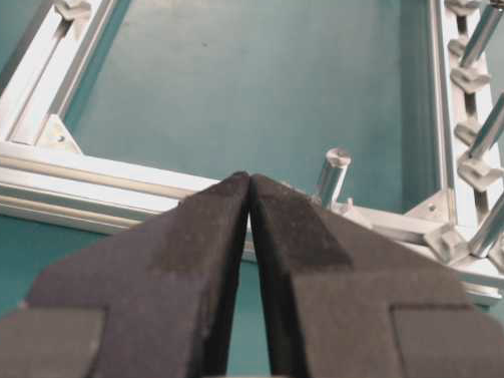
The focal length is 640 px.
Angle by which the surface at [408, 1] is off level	0 degrees
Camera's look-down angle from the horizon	52 degrees
